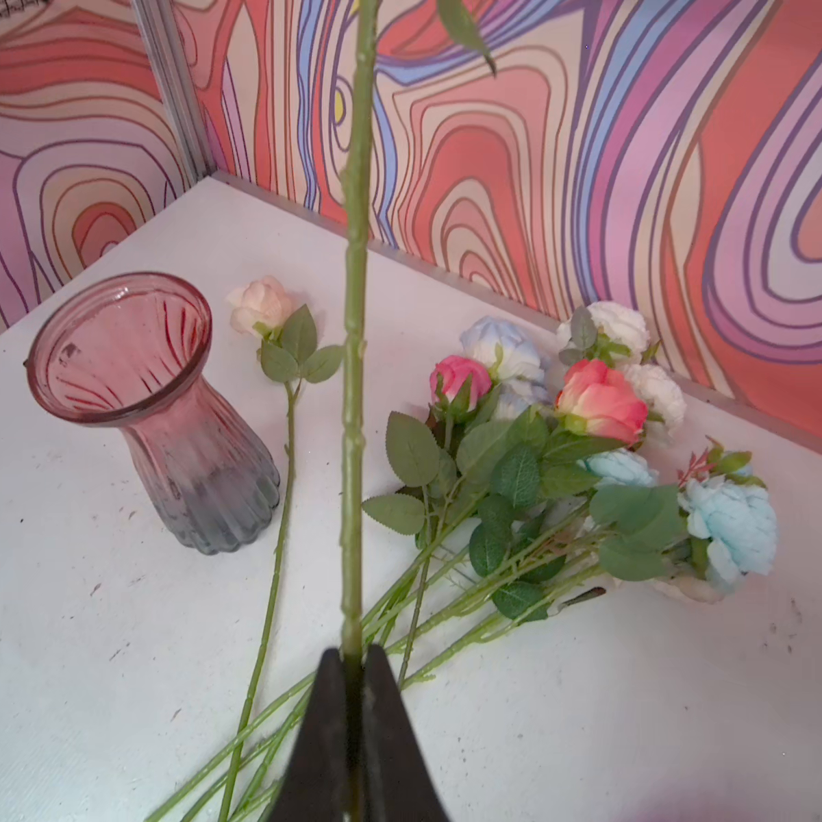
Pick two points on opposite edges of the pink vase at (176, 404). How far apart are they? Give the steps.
True span ≈ 21.3 cm
Endpoints: (68, 298), (277, 503)
Span in pixels = √((277 − 68)² + (503 − 298)²) = 293 px
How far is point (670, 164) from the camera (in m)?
0.390
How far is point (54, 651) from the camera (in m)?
0.371
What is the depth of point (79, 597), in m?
0.392
